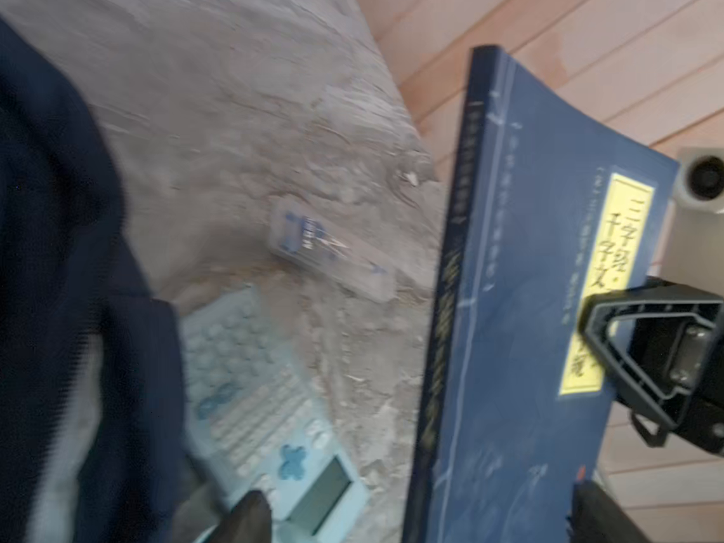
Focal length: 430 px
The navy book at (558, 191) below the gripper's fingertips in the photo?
no
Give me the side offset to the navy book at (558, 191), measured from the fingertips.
right 51 millimeters
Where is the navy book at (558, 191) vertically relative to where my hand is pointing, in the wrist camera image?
up 39 millimeters
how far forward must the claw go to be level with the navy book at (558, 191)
approximately 86 millimeters
